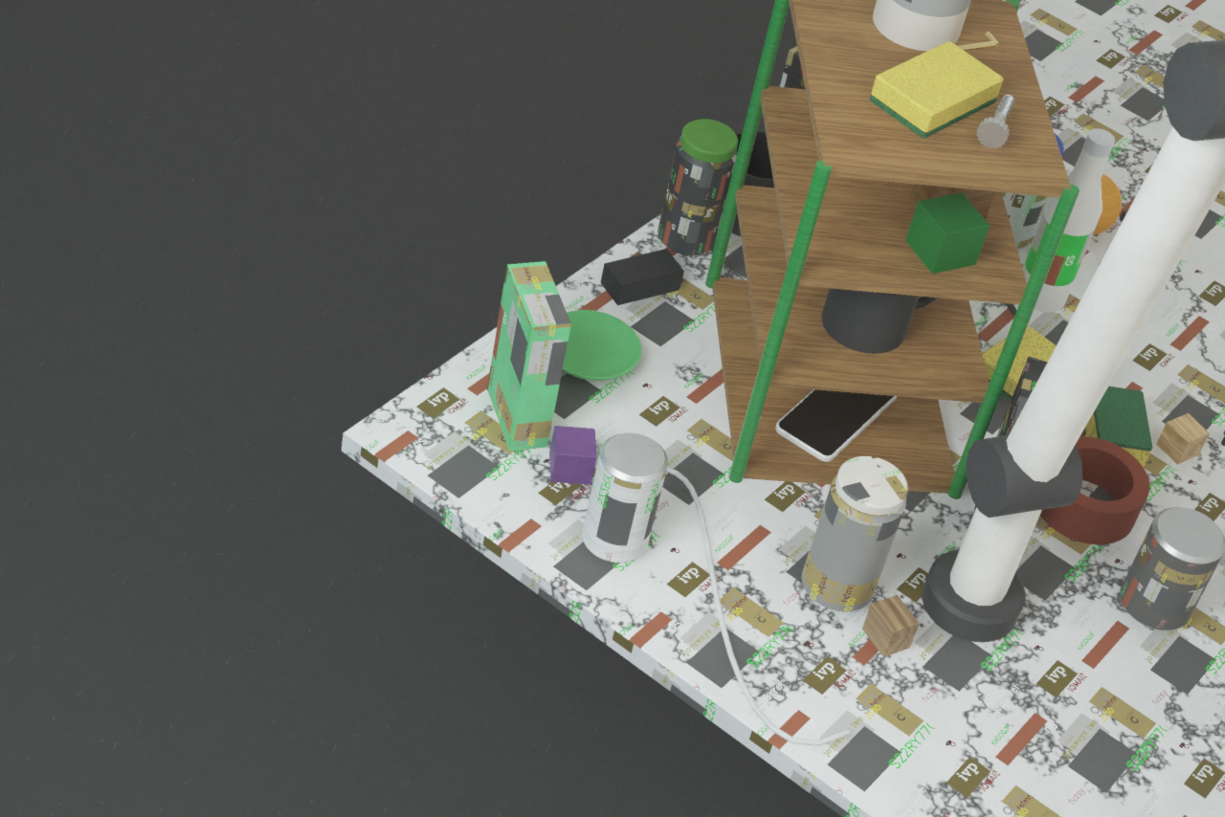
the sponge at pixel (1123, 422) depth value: 240 cm.
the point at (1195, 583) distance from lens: 218 cm.
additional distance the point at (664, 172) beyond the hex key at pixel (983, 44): 149 cm.
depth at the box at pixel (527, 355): 218 cm.
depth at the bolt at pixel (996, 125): 205 cm.
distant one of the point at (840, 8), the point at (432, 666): The point at (432, 666).
